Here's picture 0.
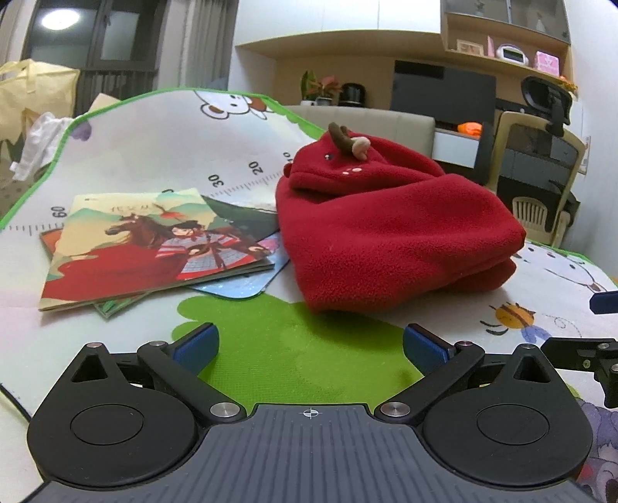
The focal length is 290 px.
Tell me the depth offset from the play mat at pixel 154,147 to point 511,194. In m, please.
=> 0.513
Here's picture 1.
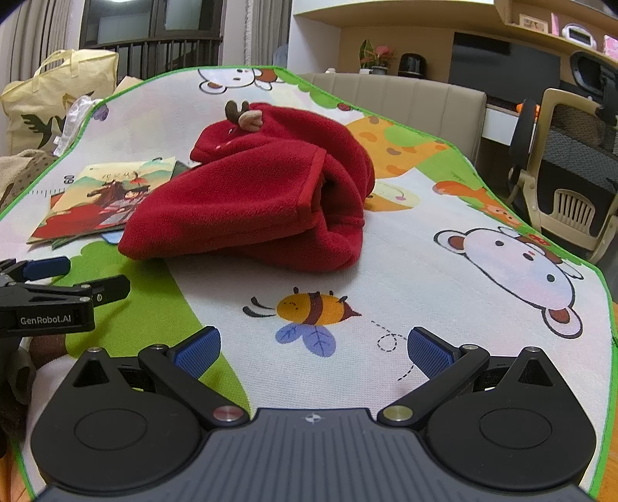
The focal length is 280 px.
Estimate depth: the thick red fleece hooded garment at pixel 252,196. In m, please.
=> 0.212
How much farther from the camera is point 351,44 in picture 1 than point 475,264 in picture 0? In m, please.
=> 1.691
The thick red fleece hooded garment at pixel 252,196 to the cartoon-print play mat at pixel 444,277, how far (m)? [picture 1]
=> 0.190
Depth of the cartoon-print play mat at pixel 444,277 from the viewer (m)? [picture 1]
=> 0.257
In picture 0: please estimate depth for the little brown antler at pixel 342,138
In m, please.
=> 0.309
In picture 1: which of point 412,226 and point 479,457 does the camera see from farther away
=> point 412,226
